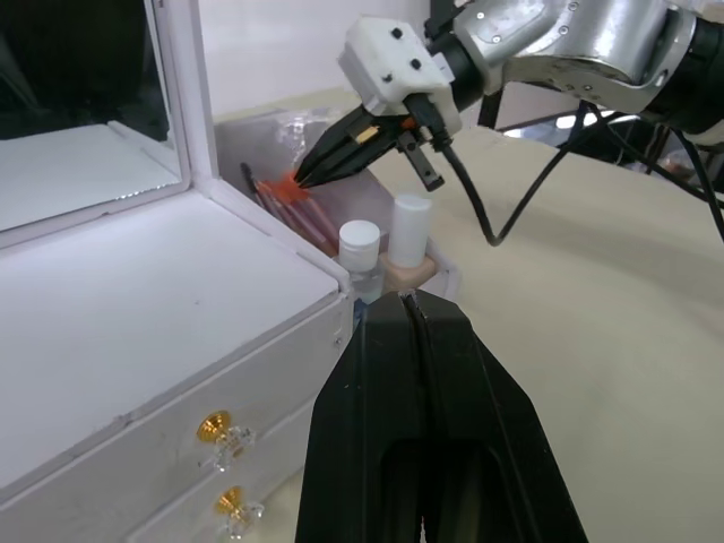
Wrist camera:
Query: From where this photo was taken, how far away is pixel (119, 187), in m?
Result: 0.241 m
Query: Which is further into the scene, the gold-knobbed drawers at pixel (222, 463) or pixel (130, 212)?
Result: pixel (130, 212)
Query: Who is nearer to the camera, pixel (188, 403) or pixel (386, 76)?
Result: pixel (188, 403)
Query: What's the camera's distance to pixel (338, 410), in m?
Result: 0.063 m
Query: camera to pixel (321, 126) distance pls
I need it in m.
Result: 0.318 m
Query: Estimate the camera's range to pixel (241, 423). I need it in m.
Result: 0.178 m
